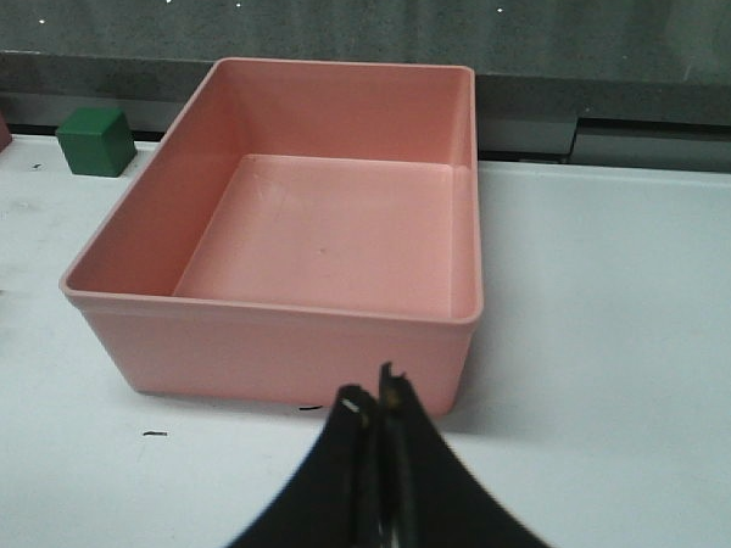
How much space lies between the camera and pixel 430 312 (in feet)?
1.507

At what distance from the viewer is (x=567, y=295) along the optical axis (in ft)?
1.561

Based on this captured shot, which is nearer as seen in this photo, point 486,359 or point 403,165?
point 486,359

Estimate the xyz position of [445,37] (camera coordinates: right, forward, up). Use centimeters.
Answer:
(8.2, 61.5, 24.3)

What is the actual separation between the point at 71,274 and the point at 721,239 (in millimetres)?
510

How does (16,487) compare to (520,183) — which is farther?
(520,183)

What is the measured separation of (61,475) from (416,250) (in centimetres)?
30.4

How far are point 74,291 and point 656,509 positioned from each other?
35.3 centimetres

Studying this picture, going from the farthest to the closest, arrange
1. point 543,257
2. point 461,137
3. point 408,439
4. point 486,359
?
point 461,137
point 543,257
point 486,359
point 408,439

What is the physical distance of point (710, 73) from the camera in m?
0.547

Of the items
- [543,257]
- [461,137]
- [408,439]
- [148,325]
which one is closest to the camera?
[408,439]

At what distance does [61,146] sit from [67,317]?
20.8cm

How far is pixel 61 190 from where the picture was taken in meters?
0.586

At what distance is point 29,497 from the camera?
35.9 cm

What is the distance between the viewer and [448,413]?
39.7 centimetres

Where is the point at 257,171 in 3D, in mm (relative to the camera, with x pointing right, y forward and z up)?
(-108, 601, 103)

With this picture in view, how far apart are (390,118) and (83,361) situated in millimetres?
342

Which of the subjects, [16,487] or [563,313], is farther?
[563,313]

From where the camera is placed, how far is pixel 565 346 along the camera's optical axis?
0.438 m

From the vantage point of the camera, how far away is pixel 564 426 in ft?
1.278

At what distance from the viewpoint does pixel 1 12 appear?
0.672 meters

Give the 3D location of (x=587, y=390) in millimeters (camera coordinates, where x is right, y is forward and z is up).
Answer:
(151, 410, -79)

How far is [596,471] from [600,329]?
0.119 meters
